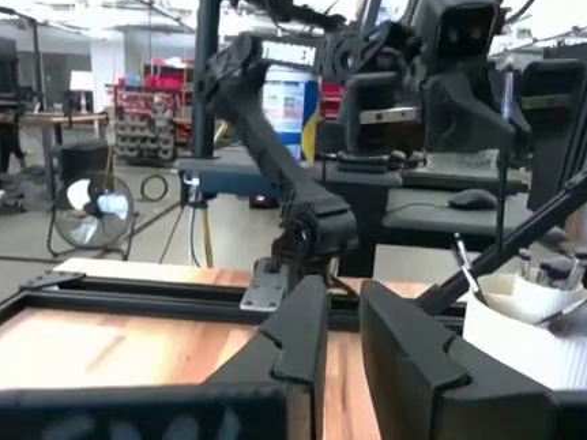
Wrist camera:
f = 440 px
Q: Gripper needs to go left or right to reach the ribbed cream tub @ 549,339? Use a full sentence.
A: The lateral correction needed for the ribbed cream tub @ 549,339 is to the right.
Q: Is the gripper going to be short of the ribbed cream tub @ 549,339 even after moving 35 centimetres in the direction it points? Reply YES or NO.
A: NO
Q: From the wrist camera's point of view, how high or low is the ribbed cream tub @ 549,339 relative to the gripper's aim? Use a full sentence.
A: In the wrist camera image, the vertical offset of the ribbed cream tub @ 549,339 from the gripper's pointing line is 17.4 centimetres down.
